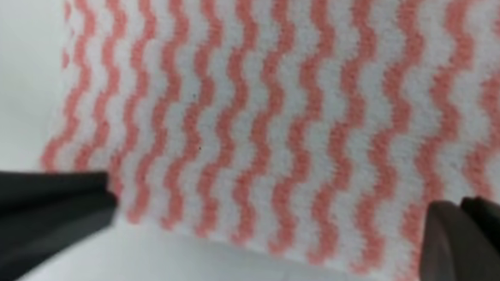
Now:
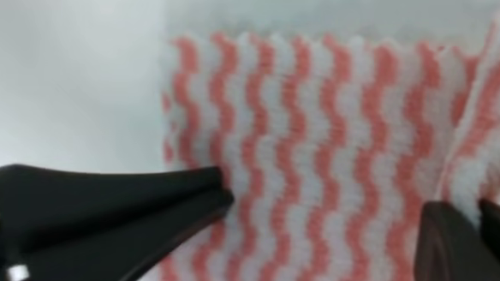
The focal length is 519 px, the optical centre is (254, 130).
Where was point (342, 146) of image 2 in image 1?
[218, 46]
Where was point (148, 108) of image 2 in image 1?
[55, 26]
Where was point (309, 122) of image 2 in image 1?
[191, 25]
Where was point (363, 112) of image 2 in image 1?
[237, 14]
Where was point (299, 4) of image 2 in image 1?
out of view
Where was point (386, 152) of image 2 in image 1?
[255, 50]
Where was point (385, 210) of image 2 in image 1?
[252, 102]
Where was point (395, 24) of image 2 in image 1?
out of view
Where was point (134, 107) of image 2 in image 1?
[43, 26]
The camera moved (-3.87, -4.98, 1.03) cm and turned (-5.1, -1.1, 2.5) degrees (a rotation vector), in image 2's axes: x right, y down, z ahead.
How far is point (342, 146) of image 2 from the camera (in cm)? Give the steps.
Same point in image 1: (218, 46)
Lens distortion: small
Without the rotation = (218, 46) rotated by (5.1, 1.1, -2.5) degrees = (223, -1)
Shift in y = -1 - 146 = -147 px
Pixels from centre = -1 - 130 = -131 px
Depth = (focal length * move down - pixels from centre * move ahead) / shift = (519 * (-4.98) - (-131) * 1.03) / (-147) = (-2584.62 - (-134.93)) / (-147) = -2449.69 / (-147) = 16.7 cm
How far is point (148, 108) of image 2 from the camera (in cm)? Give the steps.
Same point in image 1: (55, 26)
Lens distortion: small
Without the rotation = (55, 26) rotated by (5.1, 1.1, -2.5) degrees = (57, -13)
Shift in y = -13 - 108 = -121 px
Pixels from centre = -13 - 130 = -143 px
Depth = (focal length * move down - pixels from centre * move ahead) / shift = (519 * (-4.98) - (-143) * 1.03) / (-121) = (-2584.62 - (-147.29)) / (-121) = -2437.33 / (-121) = 20.1 cm
